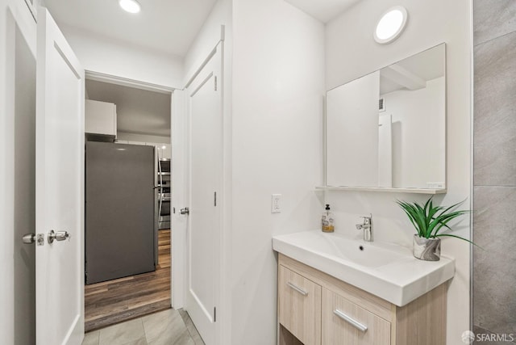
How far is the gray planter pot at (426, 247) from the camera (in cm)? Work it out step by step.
Edges: (412, 247), (440, 247)
True size ≈ 12.9 cm
Size in the image = 440 - 412 = 28 px
Focal length ≈ 240 px
Distance from the camera = focal length × true size / size in the image = 240 × 12.9 / 28 = 110.6 cm
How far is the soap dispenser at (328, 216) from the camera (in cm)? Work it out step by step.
Edges: (327, 203), (327, 232)
True size ≈ 20.2 cm
Size in the image = 232 - 203 = 29 px
Distance from the camera = focal length × true size / size in the image = 240 × 20.2 / 29 = 167.2 cm
